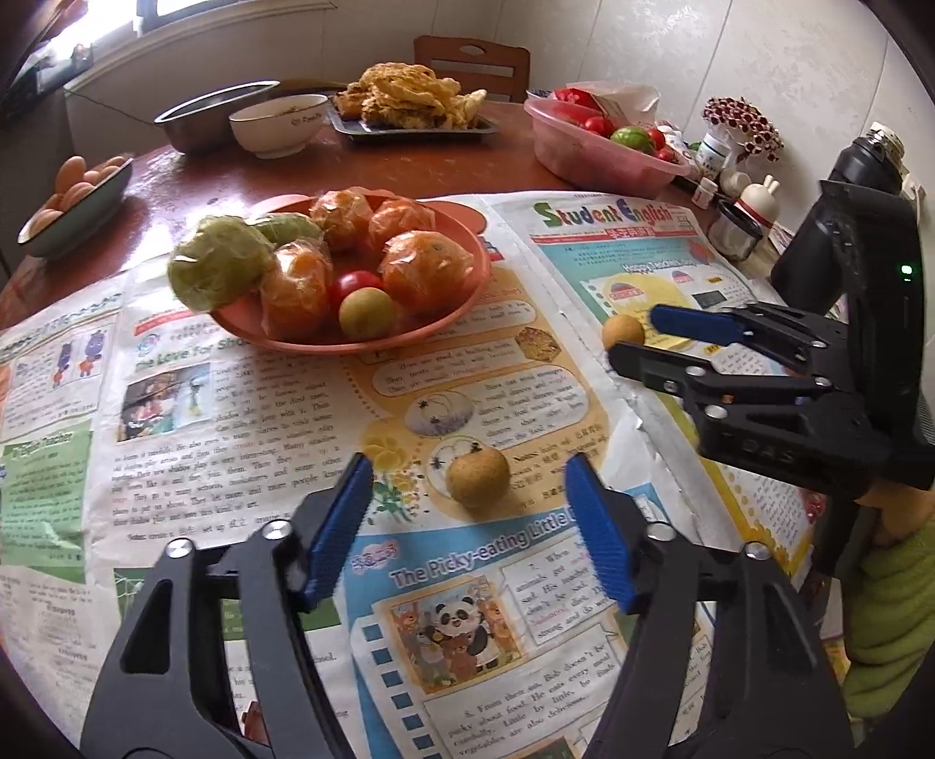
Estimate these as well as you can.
Query: Ignoring the half of the frame that the white food bowl seen at column 277, row 127 is missing from, which half remains to look at, left or right?
Result: left
Query: To drag the white food bowl seen at column 277, row 127 away from the centre of the photo, which way should it be pulled, right or left?
Result: left
